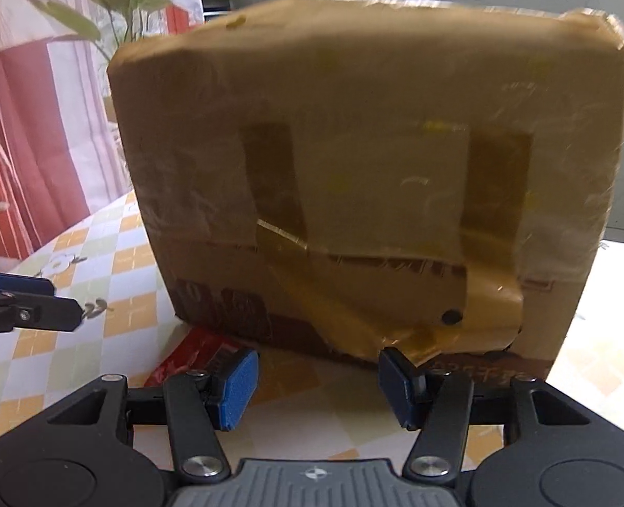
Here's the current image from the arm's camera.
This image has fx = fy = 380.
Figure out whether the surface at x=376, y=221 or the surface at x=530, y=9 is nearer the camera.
The surface at x=376, y=221.

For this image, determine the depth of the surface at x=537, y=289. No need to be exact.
7 in.

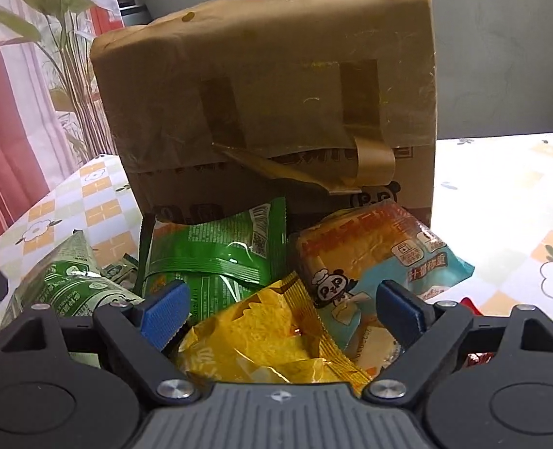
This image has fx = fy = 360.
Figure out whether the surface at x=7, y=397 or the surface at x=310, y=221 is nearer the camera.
The surface at x=7, y=397.

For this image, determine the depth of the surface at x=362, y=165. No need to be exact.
9 in.

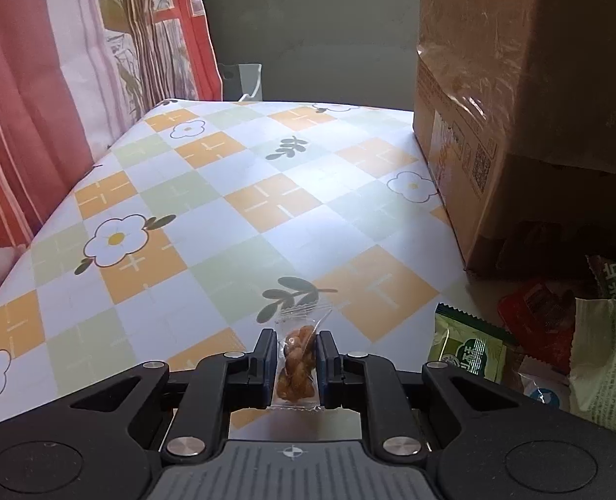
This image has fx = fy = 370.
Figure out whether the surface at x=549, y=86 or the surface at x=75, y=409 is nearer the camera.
The surface at x=75, y=409.

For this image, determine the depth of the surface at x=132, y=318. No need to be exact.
8 in.

